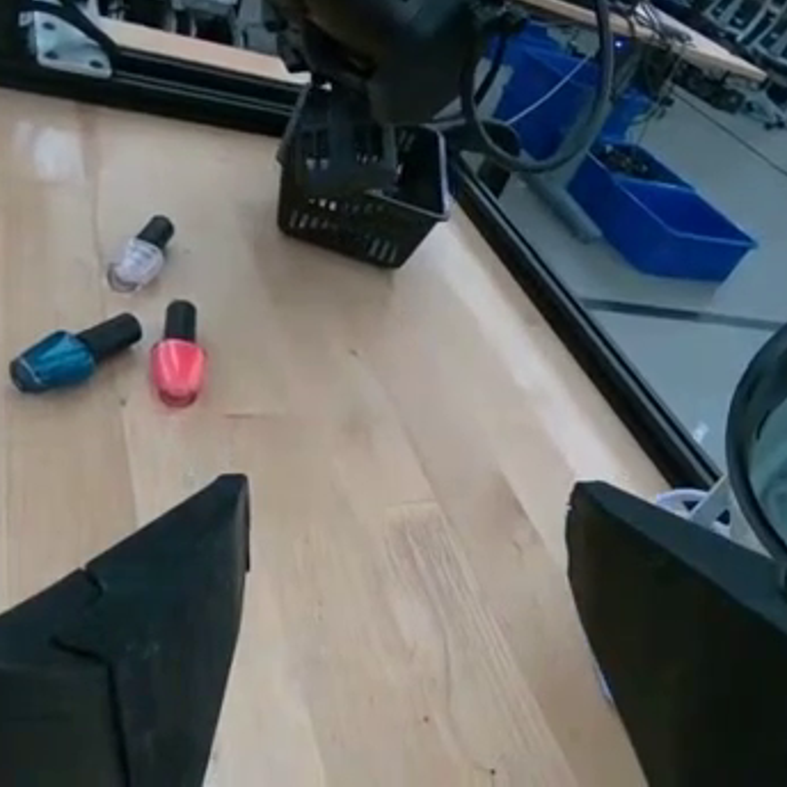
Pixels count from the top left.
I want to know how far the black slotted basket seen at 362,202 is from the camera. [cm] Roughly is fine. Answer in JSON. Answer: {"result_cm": 45}
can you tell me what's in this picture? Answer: a gripper's two dark jaws reach over a light wooden table with some small bottles of nail polish and a black basket on it, with blue bins on the floor beyond.
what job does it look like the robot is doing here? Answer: it looks like it's about to pick up the nail polish bottles, maybe to put them in the basket.
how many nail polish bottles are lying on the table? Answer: there are three nail polish bottles on the table.
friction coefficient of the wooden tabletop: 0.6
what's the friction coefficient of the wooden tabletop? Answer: it's 0.6
